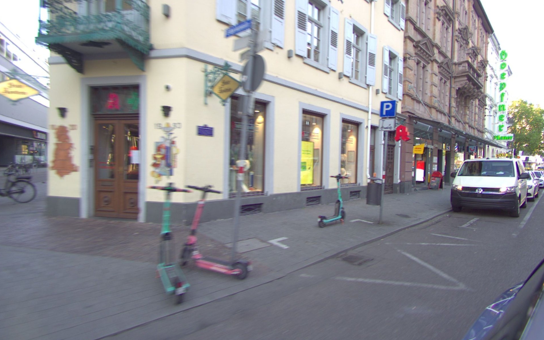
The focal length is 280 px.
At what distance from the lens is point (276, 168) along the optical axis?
8265 mm

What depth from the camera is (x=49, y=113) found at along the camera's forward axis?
6.81 meters

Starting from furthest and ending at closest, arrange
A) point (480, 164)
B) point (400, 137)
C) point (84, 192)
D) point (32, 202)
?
1. point (400, 137)
2. point (480, 164)
3. point (32, 202)
4. point (84, 192)

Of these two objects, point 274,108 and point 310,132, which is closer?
point 274,108

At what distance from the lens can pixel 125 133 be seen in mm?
7664

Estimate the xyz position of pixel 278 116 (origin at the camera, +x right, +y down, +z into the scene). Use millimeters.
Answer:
(193, -1490, 8241)

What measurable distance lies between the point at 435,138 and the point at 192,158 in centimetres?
1660

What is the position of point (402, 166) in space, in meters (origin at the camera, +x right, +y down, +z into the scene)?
(6.87, -0.18, 15.06)

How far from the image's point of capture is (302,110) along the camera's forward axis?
9248 mm

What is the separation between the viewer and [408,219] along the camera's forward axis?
327 inches

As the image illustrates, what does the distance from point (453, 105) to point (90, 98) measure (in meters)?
22.7

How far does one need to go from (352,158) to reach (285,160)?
193 inches

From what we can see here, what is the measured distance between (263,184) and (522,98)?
82445 millimetres

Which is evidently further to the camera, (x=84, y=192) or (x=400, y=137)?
(x=400, y=137)

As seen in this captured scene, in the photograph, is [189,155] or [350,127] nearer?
[189,155]

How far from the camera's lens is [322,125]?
33.5 feet

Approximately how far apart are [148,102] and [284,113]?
12.4ft

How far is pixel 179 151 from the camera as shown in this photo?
6242 millimetres

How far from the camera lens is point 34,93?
23.2ft

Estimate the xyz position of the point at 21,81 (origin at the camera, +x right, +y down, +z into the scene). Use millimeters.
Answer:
(-6284, -2137, 6998)

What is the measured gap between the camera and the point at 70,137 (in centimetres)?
675

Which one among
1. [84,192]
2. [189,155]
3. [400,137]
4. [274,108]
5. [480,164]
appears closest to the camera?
[189,155]

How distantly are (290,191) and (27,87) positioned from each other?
745cm
